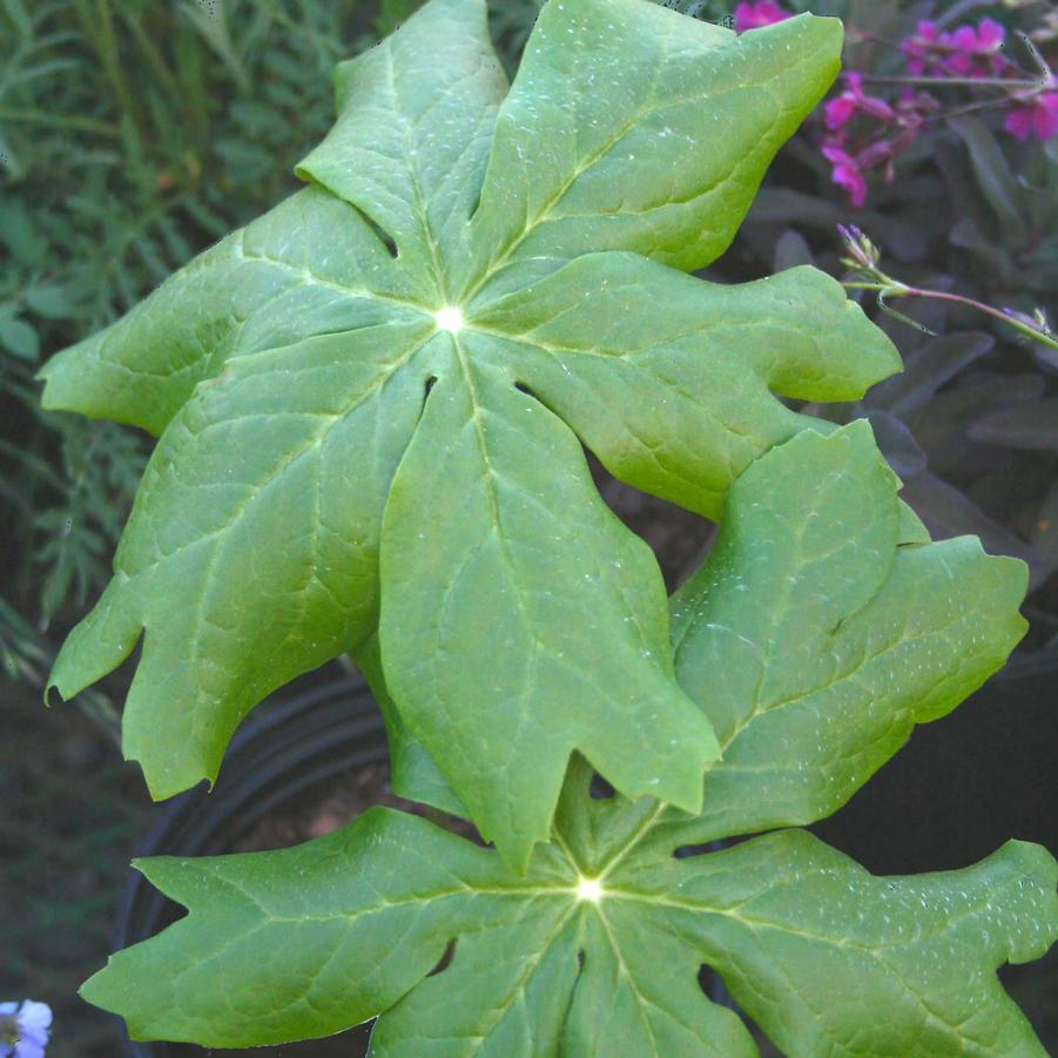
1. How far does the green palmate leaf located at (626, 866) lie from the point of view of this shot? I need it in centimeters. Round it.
I'd estimate 53 centimeters.
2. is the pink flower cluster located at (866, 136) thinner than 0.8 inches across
No.
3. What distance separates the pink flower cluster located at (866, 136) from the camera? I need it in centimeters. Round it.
Estimated at 72 centimeters.
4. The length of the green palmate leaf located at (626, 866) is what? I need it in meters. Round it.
Somewhere around 0.26 meters.
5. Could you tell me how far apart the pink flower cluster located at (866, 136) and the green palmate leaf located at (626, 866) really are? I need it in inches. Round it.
I get 13 inches.
